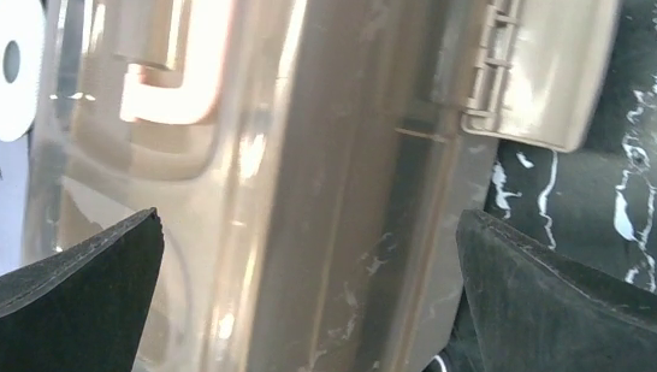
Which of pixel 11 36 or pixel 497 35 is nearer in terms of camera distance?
pixel 497 35

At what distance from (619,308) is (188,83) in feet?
0.543

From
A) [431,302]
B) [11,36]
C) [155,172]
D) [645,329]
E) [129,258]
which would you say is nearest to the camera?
[645,329]

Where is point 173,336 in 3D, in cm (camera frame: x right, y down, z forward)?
(-6.0, 5.8, 20.3)

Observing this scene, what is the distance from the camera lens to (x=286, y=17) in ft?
0.593

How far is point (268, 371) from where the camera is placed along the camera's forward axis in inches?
8.25

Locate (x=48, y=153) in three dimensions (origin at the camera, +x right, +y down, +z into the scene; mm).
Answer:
(-145, -17, 265)

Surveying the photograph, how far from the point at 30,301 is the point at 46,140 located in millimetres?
212

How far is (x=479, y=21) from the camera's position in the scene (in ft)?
0.784

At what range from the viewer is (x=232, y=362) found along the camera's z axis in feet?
0.652

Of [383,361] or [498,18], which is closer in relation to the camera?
[498,18]

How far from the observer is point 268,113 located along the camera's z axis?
0.186 m

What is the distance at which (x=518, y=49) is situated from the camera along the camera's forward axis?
0.798 ft

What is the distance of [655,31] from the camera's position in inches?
11.33

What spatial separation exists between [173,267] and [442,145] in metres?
0.135

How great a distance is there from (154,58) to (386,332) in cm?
16.8

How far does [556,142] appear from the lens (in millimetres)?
234

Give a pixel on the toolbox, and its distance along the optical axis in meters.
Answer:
[321, 99], 0.196 meters
